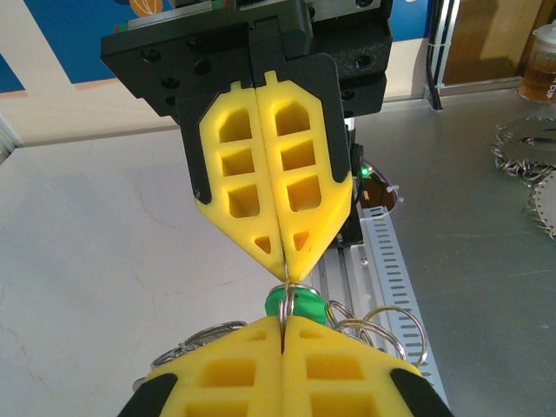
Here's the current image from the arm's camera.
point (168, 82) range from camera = 12.8 centimetres
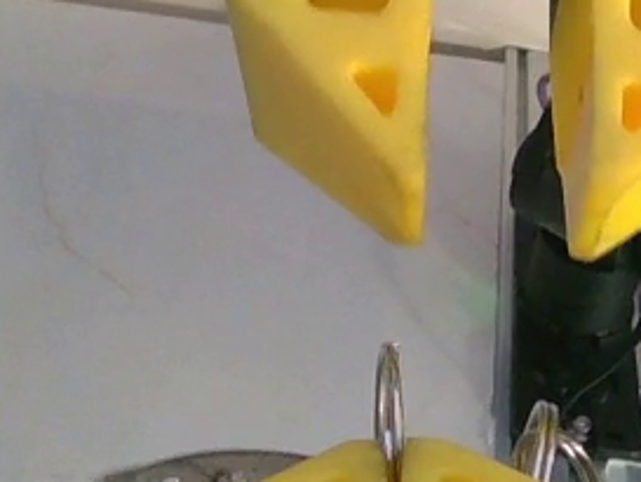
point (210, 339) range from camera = 53.4 centimetres
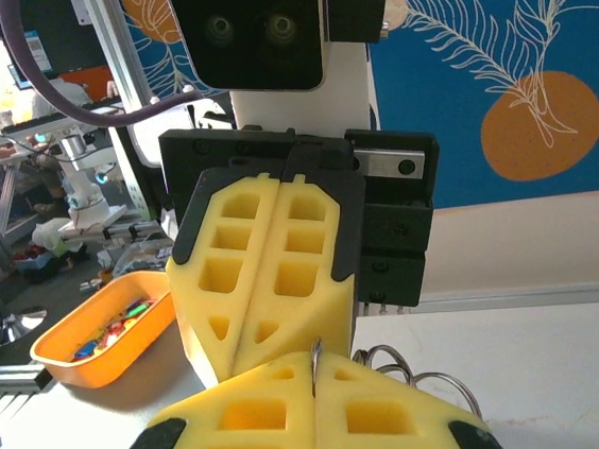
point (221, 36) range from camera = 12.3 centimetres
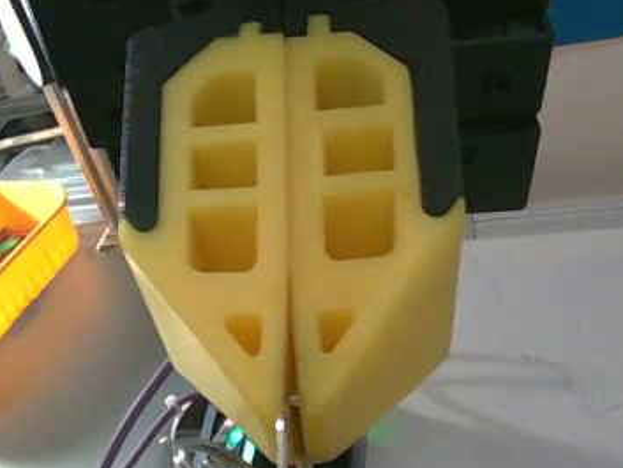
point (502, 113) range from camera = 15.0 centimetres
